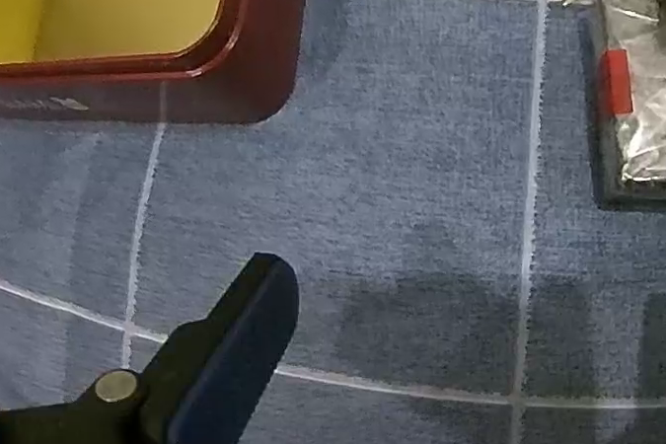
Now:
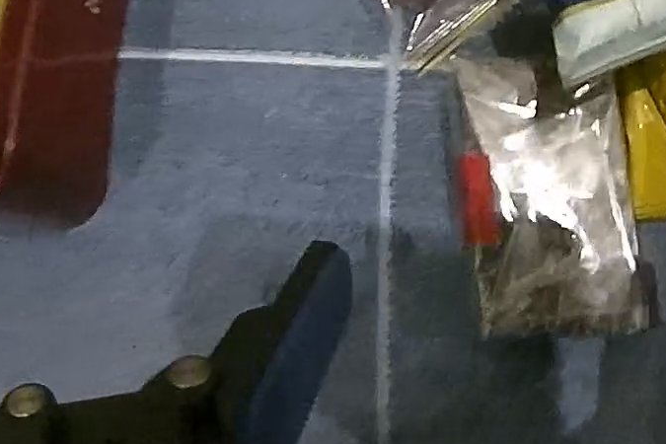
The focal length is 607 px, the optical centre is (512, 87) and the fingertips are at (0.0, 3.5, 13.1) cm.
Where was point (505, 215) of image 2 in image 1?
[638, 94]
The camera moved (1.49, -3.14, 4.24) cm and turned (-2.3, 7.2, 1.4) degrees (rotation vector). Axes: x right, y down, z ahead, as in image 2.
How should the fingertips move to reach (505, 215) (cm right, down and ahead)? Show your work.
In image 1: (638, 94)
Lens distortion: small
With the camera's turn undone = (638, 94) rotated by (2.3, -7.2, -1.4) degrees = (560, 68)
Shift in y = 68 - 215 = -147 px
Pixels from centre = 68 - 87 = -19 px
Depth = (focal length * move down - pixels from centre * move ahead) / shift = (607 * (-3.14) - (-19) * 4.24) / (-147) = (-1905.98 - (-80.56)) / (-147) = -1825.42 / (-147) = 12.4 cm
Right of the camera = (x - centre x) * depth / focal length = (505 - 512) * 12.4 / 607 = -0.1 cm
Down from the camera = (y - centre y) * depth / focal length = (215 - 87) * 12.4 / 607 = 2.6 cm
Offset = (right, down, depth) - fingertips = (-0.1, 2.6, 12.4) - (0.0, 3.5, 13.1) = (-0.1, -0.9, -0.7) cm
Would closing now pinch that exact spot? yes
